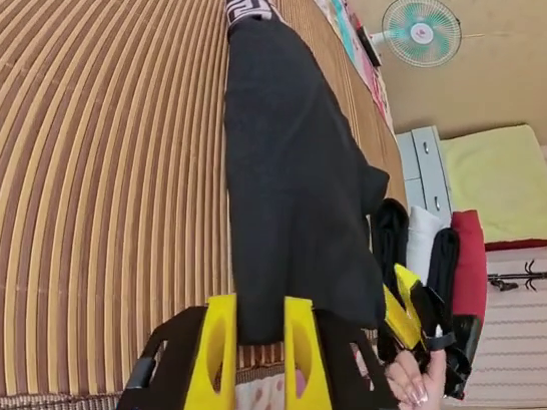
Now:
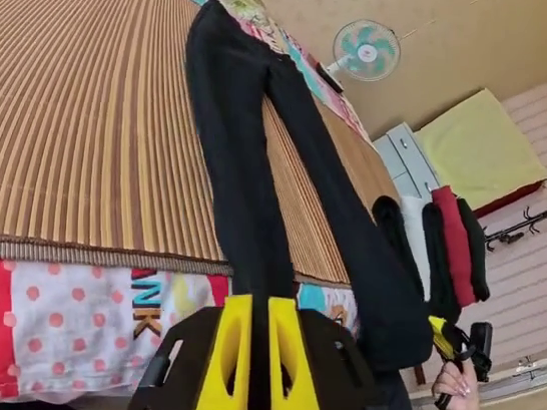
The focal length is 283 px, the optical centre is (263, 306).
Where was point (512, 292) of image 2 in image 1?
[487, 339]
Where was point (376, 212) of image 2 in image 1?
[378, 215]
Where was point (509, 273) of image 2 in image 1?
[490, 319]
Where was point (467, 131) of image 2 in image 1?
[497, 160]
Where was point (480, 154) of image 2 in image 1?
[502, 188]
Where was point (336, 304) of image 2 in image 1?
out of view
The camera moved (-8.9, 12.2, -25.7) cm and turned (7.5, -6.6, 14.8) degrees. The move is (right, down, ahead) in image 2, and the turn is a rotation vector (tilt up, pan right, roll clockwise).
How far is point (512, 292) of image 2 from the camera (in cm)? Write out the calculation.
In image 1: (487, 339)
Lens distortion: too large to triangulate
Estimated depth ≈ 195.9 cm
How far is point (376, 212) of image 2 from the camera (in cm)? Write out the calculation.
In image 1: (378, 215)
Lens distortion: too large to triangulate
Estimated depth ≈ 85.3 cm
